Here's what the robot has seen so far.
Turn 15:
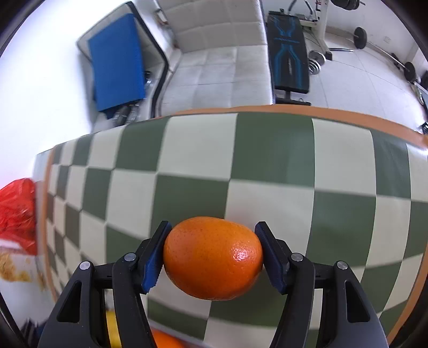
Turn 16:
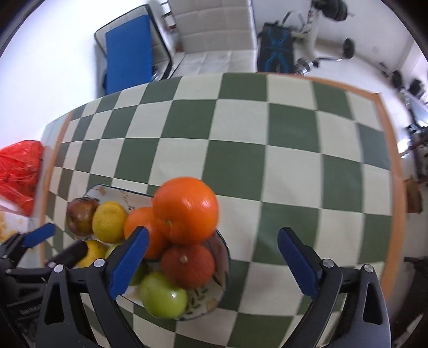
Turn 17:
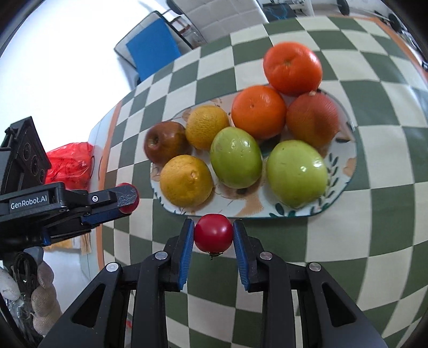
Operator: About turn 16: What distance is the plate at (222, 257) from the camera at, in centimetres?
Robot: 16.1
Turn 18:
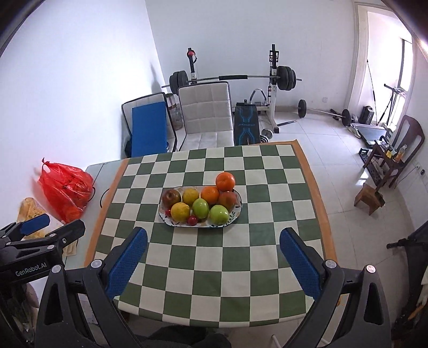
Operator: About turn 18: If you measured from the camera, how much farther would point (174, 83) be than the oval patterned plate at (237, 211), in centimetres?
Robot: 108.1
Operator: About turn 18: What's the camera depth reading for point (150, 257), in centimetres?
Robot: 44.9
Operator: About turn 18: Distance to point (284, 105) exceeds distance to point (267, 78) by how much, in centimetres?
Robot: 36.2
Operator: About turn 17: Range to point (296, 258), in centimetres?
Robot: 14.7
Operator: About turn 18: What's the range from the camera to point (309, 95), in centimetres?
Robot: 196.2
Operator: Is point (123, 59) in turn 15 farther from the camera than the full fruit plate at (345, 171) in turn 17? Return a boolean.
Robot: True
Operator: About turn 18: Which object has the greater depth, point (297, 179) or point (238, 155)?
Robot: point (238, 155)
